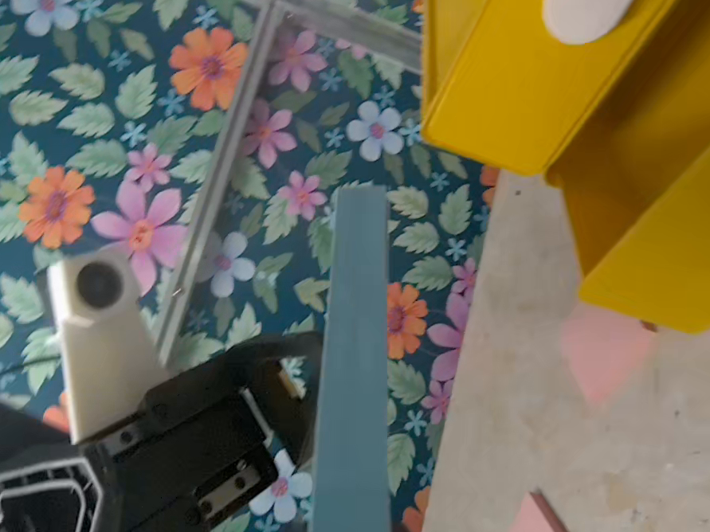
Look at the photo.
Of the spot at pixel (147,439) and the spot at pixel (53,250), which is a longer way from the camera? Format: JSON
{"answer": "spot at pixel (53,250)"}
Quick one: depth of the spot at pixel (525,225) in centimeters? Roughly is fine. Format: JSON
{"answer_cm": 65}
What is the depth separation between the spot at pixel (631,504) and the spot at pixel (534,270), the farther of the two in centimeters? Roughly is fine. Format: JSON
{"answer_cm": 22}
